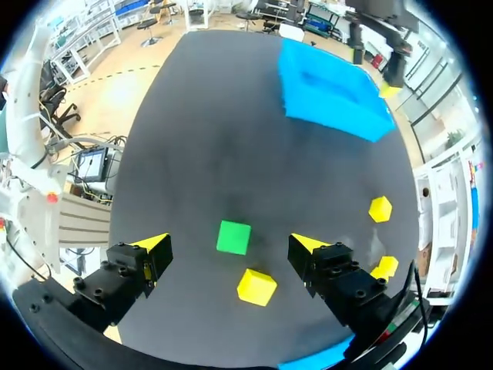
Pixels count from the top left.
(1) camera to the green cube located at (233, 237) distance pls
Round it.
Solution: 0.15 m
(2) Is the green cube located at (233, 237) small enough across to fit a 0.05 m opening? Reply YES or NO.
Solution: YES
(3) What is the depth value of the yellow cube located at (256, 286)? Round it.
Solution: 0.14 m
